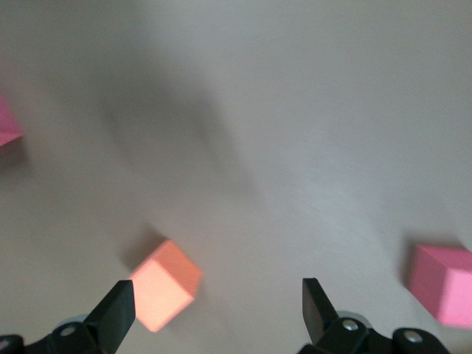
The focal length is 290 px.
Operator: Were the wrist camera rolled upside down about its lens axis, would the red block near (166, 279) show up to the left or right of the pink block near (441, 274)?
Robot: Right.
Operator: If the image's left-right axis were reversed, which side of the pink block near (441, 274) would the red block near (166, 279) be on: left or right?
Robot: Right.
